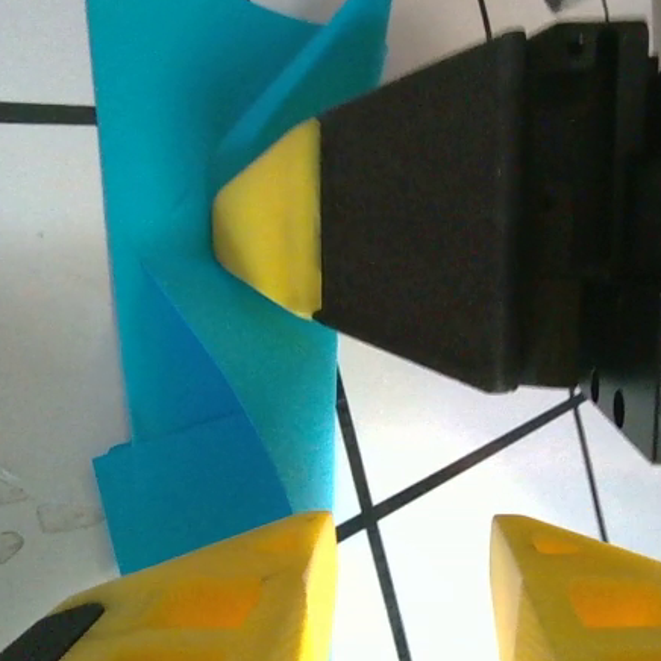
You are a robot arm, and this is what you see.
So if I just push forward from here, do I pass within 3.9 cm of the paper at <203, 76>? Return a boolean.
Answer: false
